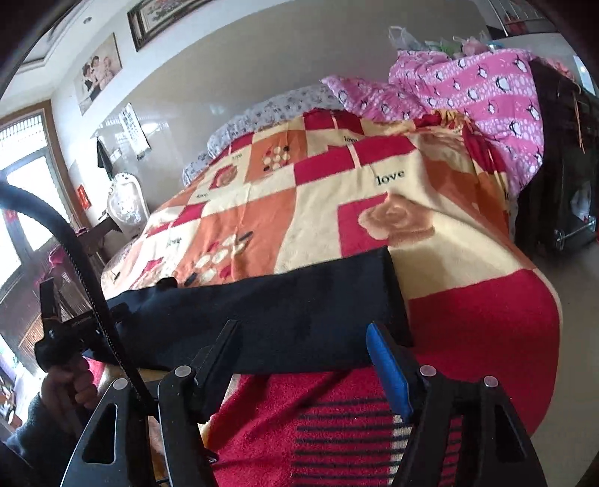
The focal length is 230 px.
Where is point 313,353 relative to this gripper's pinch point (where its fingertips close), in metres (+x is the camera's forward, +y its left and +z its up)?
(0.020, -0.007, -0.023)

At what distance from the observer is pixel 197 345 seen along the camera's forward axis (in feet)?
0.636

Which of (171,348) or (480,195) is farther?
(480,195)

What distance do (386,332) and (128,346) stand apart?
0.988ft

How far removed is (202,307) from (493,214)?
21.25 inches

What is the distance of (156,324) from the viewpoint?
0.233 metres

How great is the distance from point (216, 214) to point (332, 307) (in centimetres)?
42.9

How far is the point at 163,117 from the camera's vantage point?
4.105 feet

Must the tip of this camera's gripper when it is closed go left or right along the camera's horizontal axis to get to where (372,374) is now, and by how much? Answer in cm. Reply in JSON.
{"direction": "right", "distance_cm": 4.5}

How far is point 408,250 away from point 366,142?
34.4 centimetres

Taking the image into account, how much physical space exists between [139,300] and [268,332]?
10.71 inches

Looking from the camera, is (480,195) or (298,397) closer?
(298,397)

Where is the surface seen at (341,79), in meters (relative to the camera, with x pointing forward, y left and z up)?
(0.855, -0.203, 0.915)

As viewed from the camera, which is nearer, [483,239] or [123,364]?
[123,364]

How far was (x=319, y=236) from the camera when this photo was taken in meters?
0.302

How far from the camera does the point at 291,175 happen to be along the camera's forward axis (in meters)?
0.474

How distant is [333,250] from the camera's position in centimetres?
26.2

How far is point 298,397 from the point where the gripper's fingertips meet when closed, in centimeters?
5.2

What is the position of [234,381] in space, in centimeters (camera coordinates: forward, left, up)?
(16.0, 5.2, -9.1)

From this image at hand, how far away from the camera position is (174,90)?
1.132 meters

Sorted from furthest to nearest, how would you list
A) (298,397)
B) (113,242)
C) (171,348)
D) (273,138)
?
(113,242) → (273,138) → (171,348) → (298,397)

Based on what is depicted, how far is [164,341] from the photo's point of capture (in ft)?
0.692

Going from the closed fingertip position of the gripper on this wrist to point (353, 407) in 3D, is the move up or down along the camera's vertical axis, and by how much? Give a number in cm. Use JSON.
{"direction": "down", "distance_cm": 5.1}

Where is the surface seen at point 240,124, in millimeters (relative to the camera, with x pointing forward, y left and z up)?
(1052, 325, 761)

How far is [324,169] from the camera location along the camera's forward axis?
1.466ft

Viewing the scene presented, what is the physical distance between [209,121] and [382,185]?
1.465 m

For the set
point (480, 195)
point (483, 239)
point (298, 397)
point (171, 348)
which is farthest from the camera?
point (480, 195)
